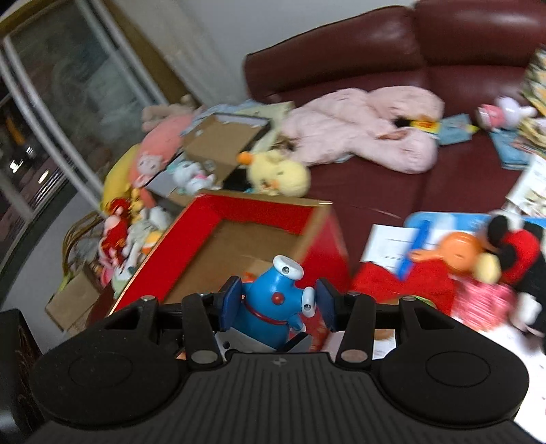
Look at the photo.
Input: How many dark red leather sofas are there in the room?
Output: Just one
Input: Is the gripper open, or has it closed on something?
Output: The gripper is closed around a small blue, white and red toy.
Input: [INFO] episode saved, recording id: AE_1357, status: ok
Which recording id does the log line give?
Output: The recording id is AE_1357.
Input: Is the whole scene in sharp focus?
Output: No, the background is blurry
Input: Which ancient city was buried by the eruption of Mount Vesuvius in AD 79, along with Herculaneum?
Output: Pompeii was buried by that eruption.
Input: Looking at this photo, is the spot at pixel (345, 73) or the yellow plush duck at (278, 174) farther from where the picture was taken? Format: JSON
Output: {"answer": "spot at pixel (345, 73)"}
